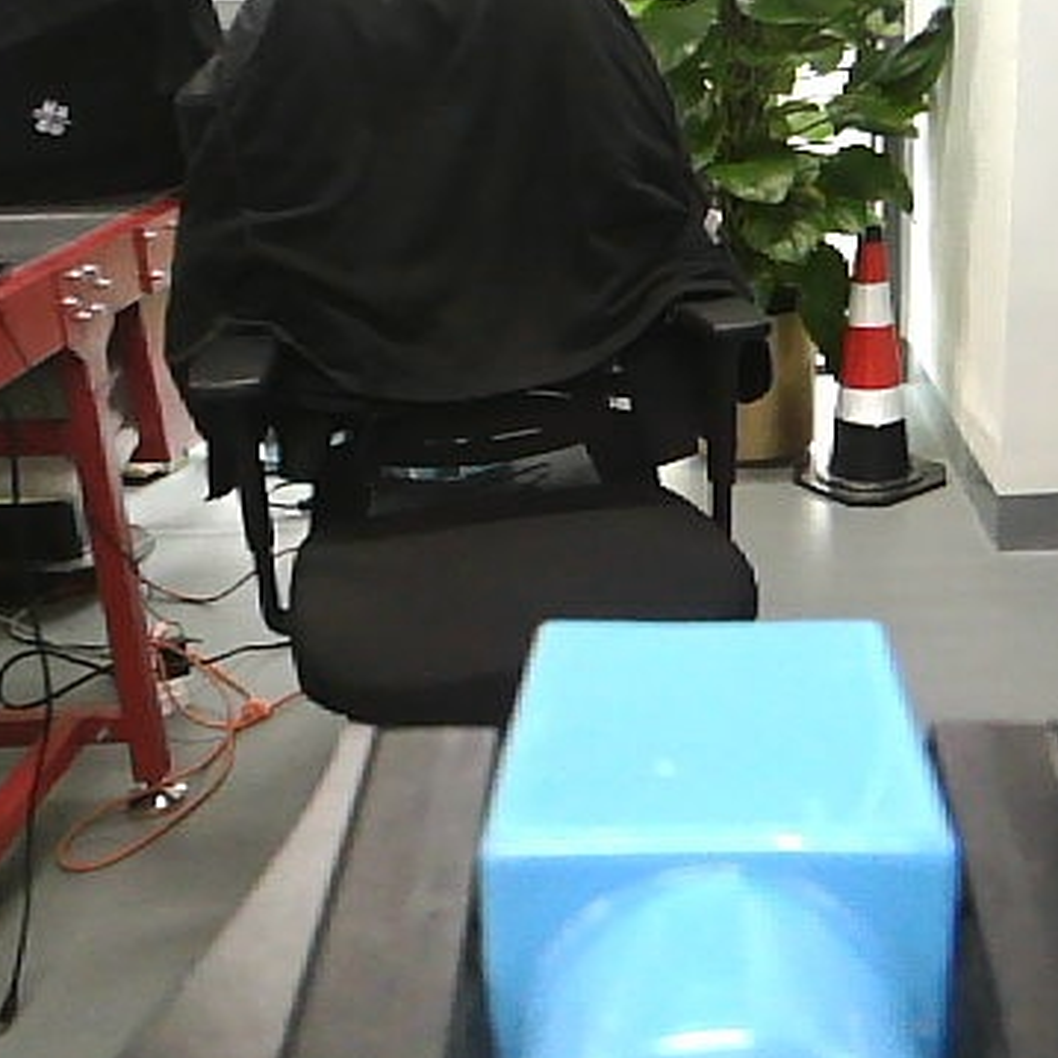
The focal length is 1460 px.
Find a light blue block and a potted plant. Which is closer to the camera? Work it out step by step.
Light blue block: pixel (723, 867), depth ≈ 8.5 cm
Potted plant: pixel (767, 42), depth ≈ 264.0 cm
Compare the depths: 8.5 < 264.0
Closer: light blue block
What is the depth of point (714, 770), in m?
0.092
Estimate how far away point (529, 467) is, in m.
1.915
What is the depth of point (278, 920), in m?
0.087
